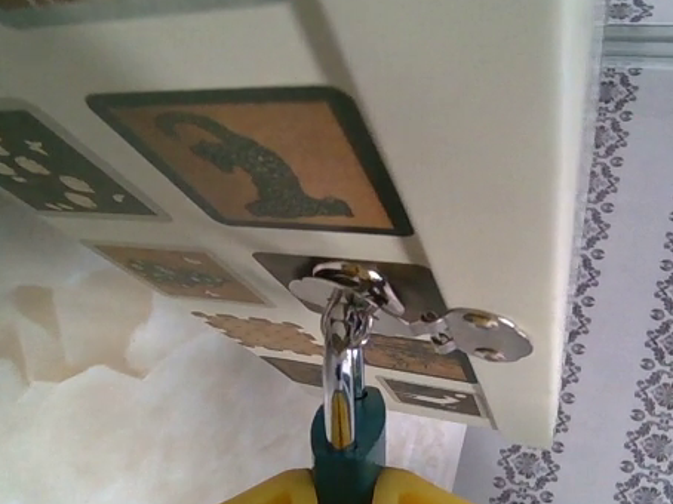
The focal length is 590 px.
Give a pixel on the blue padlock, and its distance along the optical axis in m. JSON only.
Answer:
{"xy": [347, 467], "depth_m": 0.079}

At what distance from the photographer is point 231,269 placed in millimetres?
99

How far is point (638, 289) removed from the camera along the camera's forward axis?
2.251ft

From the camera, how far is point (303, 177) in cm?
6.2

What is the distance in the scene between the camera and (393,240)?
0.228 ft

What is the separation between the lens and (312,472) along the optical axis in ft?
0.288

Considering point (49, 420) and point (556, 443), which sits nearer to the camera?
point (49, 420)

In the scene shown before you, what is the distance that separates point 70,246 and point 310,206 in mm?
77

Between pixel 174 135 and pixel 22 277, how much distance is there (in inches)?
2.82

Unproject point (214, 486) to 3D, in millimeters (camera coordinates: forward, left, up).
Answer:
(189, 41, -78)

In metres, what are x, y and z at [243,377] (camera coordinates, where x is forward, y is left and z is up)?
(0.196, 0.032, -0.043)

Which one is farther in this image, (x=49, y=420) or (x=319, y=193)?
(x=49, y=420)

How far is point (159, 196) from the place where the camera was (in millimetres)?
77

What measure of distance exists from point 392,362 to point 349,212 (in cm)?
6.5

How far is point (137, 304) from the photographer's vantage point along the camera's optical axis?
144mm

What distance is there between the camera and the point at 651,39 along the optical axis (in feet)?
2.376

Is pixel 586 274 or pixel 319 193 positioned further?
pixel 586 274

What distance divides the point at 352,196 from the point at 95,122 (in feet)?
0.093
